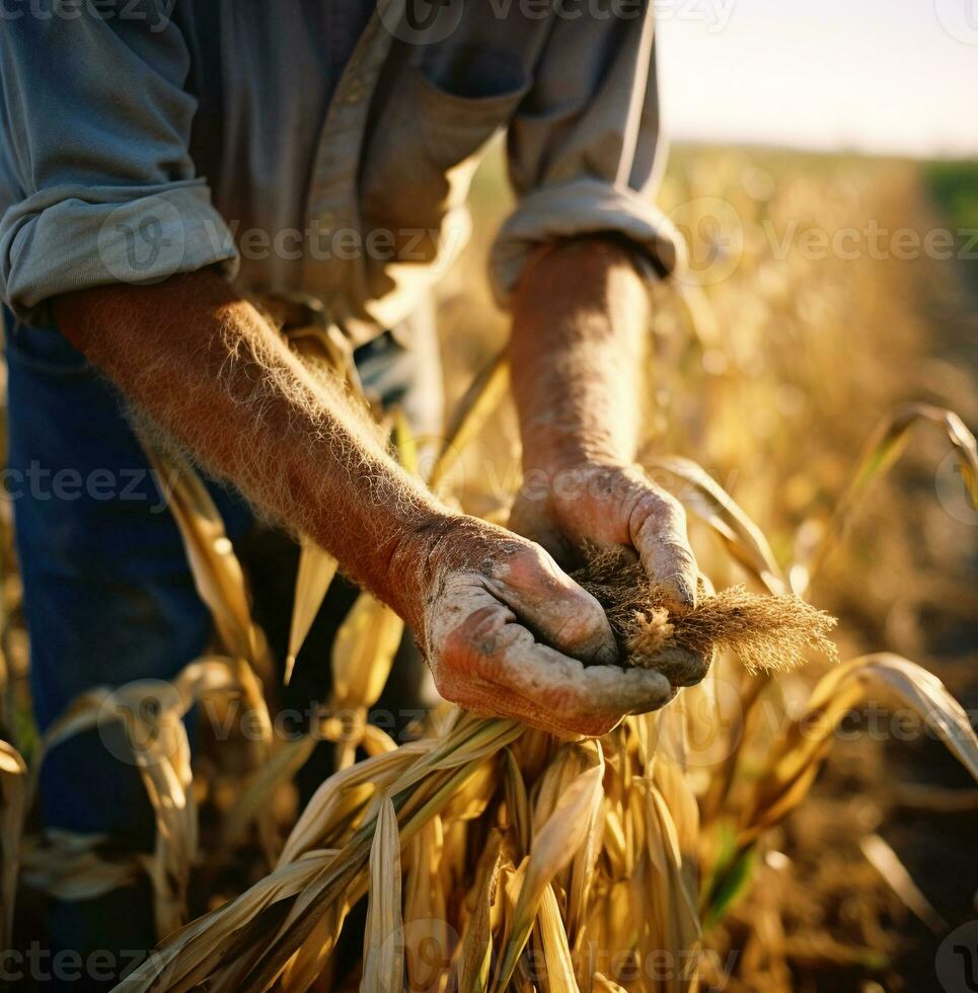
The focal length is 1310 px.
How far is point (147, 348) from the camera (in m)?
0.78
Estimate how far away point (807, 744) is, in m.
0.94
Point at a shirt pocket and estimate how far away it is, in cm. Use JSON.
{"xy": [426, 160], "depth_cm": 95.4}
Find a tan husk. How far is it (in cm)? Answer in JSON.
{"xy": [703, 621], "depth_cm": 70.7}
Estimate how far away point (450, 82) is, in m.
0.95
